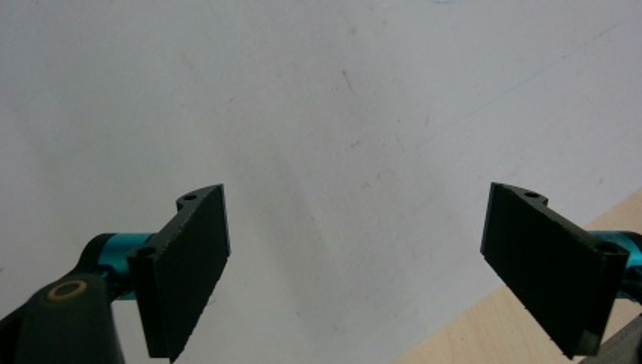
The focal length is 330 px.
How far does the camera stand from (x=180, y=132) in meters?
0.189

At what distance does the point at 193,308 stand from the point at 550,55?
0.288m

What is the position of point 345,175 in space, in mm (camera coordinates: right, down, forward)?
(17, -5, 212)

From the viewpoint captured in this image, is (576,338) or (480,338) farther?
(480,338)

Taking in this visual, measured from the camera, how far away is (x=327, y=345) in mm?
215

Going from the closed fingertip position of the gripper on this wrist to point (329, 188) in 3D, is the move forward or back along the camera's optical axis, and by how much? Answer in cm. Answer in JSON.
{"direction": "forward", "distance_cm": 9.8}

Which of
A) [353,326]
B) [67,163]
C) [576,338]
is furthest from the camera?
[353,326]

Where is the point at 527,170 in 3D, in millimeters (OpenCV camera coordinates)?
(155, -9, 243)

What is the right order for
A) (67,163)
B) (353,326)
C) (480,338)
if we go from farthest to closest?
(480,338) → (353,326) → (67,163)

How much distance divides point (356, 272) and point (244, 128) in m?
0.117

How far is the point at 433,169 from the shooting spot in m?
0.226

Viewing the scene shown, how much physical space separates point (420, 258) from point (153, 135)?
0.186m

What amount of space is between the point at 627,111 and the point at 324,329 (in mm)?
290

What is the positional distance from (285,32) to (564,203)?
0.242 m

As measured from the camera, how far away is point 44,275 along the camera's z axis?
176 mm

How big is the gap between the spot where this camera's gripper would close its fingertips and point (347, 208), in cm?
10.2

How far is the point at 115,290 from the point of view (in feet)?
0.232

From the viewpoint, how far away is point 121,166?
18.3cm

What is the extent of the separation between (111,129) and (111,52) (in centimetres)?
4.2

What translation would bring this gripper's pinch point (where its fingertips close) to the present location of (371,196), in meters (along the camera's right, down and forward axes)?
(0.025, 0.001, 0.104)

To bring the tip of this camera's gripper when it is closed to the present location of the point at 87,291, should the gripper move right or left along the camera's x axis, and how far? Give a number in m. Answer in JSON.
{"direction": "left", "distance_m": 0.050}

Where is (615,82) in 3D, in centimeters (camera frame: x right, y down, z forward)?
(23.2, -7.8, 25.6)

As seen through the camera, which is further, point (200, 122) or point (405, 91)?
point (405, 91)

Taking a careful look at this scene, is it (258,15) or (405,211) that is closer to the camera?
(258,15)

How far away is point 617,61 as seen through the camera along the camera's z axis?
0.255 m

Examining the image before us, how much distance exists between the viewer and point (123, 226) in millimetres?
184

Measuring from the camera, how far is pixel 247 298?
0.202 metres
